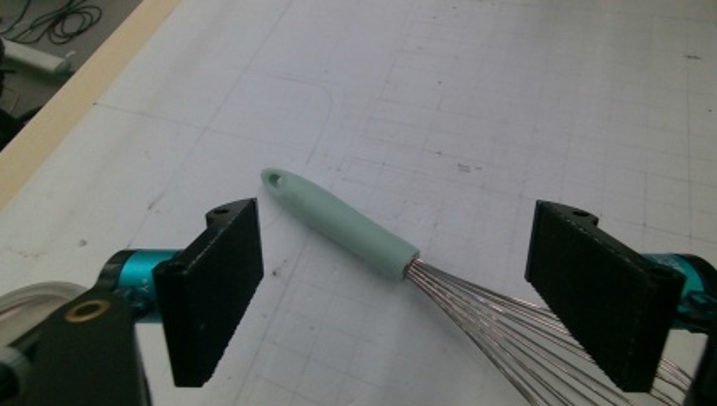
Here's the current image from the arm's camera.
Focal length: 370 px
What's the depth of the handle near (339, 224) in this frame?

Somewhere near 22.6cm.

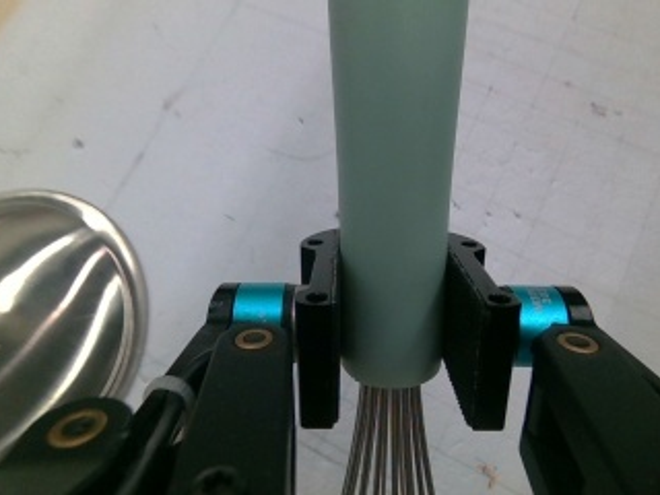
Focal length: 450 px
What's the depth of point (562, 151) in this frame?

Somewhere near 22.4cm.

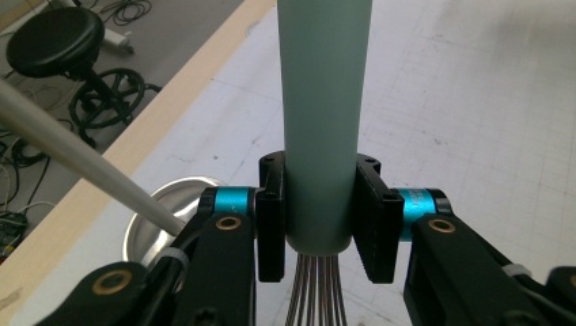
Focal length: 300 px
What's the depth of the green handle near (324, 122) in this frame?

Somewhere near 8.3cm.

